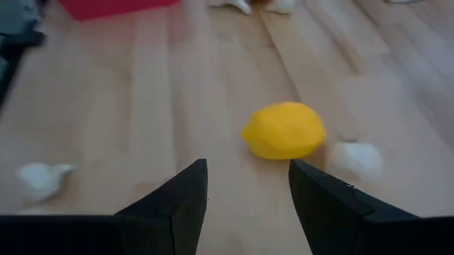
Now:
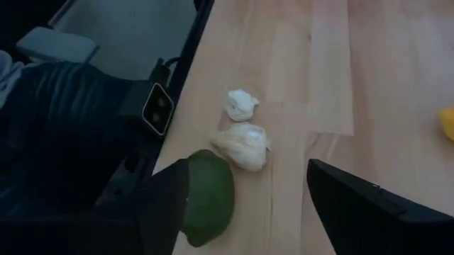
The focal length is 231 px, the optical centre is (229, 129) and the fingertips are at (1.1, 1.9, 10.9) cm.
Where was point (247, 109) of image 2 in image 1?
[40, 187]
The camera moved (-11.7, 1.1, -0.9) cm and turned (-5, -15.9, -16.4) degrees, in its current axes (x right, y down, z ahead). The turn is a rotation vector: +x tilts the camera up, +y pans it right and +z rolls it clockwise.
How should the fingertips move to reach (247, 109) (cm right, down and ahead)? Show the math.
Same point in image 1: (40, 187)
Lens distortion: small
Corrected for the turn = (40, 187) rotated by (5, 15.9, 16.4) degrees = (125, 121)
Parallax in x = 125 - 247 = -122 px
Pixels from centre = 125 - 229 = -104 px
Depth = (focal length * move right - pixels from centre * move ahead) / parallax = (231 * (-11.7) - (-104) * (-0.9)) / (-122) = (-2702.7 - 93.6) / (-122) = -2796.3 / (-122) = 22.9 cm
Right of the camera = (x - centre x) * depth / focal length = (247 - 229) * 22.9 / 231 = 1.8 cm
Down from the camera = (y - centre y) * depth / focal length = (109 - 129) * 22.9 / 231 = -2.0 cm
From the fingertips = (right, down, depth) - fingertips = (1.8, -2.0, 22.9) - (1.1, 1.9, 10.9) = (0.7, -3.9, 12.0) cm
Between the fingers? no
